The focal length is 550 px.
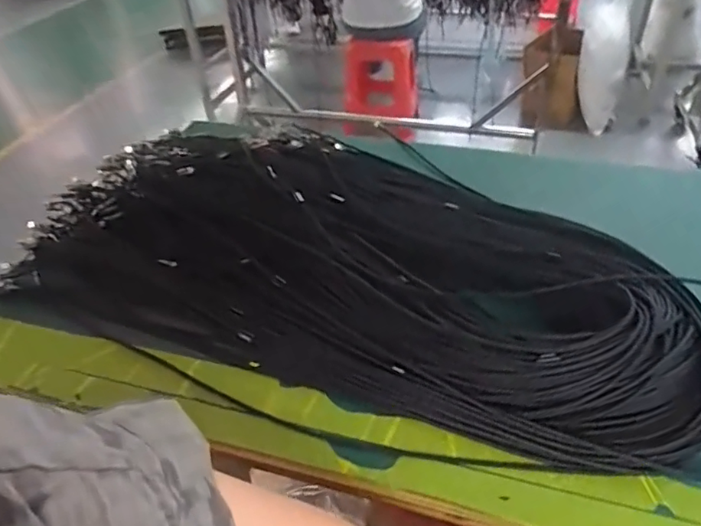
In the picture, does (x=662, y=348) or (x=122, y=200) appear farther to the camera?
(x=122, y=200)

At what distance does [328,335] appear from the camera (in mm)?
541

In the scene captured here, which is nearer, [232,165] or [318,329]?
[318,329]

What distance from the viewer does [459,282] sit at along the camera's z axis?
555 millimetres

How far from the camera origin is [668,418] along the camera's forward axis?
43.4 cm

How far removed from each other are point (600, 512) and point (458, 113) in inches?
98.10

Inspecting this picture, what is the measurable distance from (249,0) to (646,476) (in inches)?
90.07

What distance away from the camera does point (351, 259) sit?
0.601m

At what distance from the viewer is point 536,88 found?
7.768 ft

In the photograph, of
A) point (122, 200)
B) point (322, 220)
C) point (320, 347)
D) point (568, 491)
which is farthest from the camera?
point (122, 200)

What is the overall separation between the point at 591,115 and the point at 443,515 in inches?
97.02

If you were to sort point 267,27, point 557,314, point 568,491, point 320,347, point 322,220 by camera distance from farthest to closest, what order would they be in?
point 267,27
point 322,220
point 320,347
point 557,314
point 568,491

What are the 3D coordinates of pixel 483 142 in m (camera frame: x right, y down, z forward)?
(0.493, -0.446, 2.065)

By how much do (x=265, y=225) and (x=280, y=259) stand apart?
0.066 m

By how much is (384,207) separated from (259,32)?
6.556ft

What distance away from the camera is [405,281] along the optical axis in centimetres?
56.8

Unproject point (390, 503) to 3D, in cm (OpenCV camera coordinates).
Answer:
(3.2, 18.9, 42.5)

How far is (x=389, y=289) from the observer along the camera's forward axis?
554 mm

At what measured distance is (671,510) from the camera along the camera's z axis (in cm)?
39.8

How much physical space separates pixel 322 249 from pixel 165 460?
388 millimetres

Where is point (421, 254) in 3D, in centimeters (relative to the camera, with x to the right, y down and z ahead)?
(7.7, -0.9, 60.0)

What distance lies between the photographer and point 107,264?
0.668 metres
